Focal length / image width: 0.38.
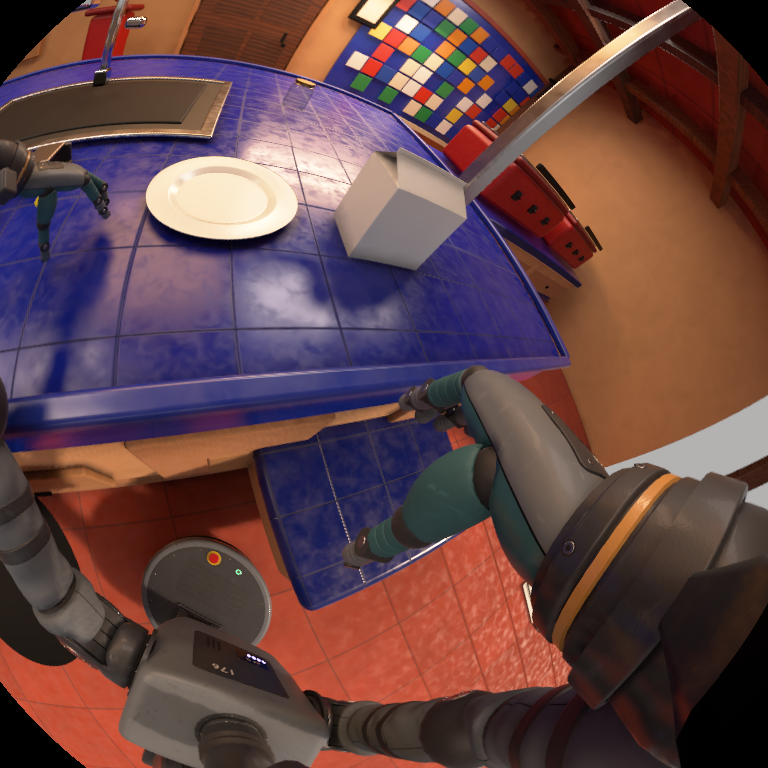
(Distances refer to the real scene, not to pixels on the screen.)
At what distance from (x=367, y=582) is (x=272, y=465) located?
0.401 m

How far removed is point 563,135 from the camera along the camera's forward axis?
2.617m

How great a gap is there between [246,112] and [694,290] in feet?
13.715

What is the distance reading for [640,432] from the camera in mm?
2585

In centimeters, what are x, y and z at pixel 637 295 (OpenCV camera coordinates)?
(304.7, -106.4, 247.4)

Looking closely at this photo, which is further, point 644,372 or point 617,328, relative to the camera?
point 617,328

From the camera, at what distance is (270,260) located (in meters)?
0.417

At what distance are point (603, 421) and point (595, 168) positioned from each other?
135.53 inches

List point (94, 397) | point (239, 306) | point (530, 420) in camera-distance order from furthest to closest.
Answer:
point (239, 306) → point (94, 397) → point (530, 420)

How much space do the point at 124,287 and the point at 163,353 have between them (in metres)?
0.125

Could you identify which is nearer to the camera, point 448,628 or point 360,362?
point 360,362

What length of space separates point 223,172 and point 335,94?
1.586 meters

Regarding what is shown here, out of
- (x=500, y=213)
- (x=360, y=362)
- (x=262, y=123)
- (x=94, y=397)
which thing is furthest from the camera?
(x=500, y=213)

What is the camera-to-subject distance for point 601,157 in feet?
7.602

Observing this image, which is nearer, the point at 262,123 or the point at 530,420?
the point at 530,420

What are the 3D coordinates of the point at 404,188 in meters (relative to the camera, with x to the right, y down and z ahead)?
(0.033, -0.315, 0.398)

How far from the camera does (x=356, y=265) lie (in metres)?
0.523

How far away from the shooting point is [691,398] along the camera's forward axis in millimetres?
2022

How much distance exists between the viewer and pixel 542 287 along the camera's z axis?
8.857ft

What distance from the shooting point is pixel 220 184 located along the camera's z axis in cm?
41.4

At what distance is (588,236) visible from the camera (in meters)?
2.247

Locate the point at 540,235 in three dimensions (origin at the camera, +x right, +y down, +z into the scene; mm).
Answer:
(1323, -1255, 2010)

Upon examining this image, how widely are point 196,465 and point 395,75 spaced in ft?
13.719
